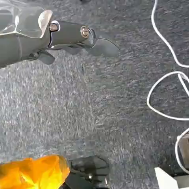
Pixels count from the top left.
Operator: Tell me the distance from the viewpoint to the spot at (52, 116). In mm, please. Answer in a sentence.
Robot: The depth is 584 mm.
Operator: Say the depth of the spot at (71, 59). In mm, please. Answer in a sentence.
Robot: The spot at (71, 59) sits about 607 mm away.
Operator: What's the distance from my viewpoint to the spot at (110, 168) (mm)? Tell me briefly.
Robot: Close to 539 mm.
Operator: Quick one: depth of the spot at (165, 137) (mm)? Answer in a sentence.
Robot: Its depth is about 537 mm.
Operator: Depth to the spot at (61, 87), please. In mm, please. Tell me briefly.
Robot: Depth: 595 mm.
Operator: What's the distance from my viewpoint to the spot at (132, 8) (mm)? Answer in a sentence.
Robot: I'd estimate 605 mm.
